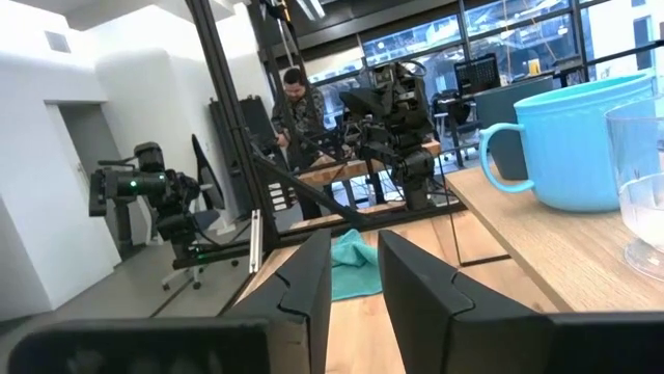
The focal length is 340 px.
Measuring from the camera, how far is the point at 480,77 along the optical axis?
408.8cm

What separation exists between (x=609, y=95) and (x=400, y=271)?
8.99 inches

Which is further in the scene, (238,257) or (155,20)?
(155,20)

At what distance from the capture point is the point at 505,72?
4.572m

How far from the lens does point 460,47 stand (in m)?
4.784

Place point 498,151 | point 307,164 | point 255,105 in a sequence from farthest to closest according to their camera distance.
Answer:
point 255,105, point 307,164, point 498,151

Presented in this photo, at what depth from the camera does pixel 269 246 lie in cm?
83.2

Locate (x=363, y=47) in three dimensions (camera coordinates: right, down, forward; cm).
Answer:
(50.6, -209.1, 509.7)

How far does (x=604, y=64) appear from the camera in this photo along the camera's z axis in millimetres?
4355

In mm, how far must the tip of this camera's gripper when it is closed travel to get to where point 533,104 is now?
219

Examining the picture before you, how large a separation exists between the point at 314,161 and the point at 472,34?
367.2 centimetres

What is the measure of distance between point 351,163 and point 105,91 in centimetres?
406.6

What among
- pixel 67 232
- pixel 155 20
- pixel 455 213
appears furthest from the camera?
pixel 155 20

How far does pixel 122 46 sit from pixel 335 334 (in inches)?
198.34

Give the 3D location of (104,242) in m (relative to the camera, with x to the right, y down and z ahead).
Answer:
(-2.689, 0.671, 3.999)

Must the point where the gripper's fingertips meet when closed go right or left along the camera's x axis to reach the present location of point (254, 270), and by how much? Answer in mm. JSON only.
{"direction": "left", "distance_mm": 174}

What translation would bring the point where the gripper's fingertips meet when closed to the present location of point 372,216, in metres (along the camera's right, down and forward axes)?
(0.090, 0.053, 0.692)

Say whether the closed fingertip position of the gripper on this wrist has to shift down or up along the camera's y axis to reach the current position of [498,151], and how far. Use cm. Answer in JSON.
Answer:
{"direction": "up", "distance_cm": 5.8}

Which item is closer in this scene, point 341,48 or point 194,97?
point 194,97

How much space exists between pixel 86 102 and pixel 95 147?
1.831 ft

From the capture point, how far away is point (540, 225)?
25.8cm

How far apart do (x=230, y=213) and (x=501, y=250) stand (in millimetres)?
4808

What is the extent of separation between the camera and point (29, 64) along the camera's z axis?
360.6cm

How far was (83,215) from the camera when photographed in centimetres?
381.5

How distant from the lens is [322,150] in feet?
7.649

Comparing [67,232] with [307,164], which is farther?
[67,232]

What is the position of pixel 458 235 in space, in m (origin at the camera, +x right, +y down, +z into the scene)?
(0.242, 0.093, 0.638)
